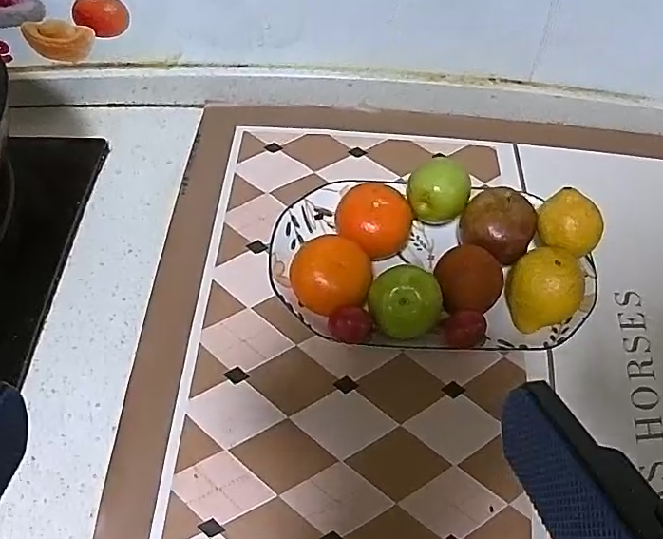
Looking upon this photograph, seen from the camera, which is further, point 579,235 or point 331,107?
point 331,107

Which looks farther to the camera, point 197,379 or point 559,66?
point 559,66

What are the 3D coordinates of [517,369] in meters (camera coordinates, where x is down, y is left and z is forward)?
(0.079, -0.145, 0.436)

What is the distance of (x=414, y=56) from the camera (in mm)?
539

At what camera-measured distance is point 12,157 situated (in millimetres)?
531

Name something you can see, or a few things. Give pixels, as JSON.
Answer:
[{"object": "oval patterned plate", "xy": [293, 225]}]

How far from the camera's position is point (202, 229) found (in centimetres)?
49.6

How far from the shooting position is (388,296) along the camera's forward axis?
0.399m

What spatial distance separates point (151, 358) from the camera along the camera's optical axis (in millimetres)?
430

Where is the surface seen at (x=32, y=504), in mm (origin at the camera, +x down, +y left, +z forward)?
(176, 210, 360)

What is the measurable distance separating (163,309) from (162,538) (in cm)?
18.2

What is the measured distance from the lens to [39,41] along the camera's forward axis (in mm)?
523

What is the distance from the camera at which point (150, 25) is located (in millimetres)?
512

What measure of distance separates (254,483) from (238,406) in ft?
0.193

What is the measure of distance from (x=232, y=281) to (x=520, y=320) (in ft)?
0.756

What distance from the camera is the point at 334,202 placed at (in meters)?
0.495

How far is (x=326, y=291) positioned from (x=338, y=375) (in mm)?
67

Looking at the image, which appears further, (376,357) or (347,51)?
(347,51)
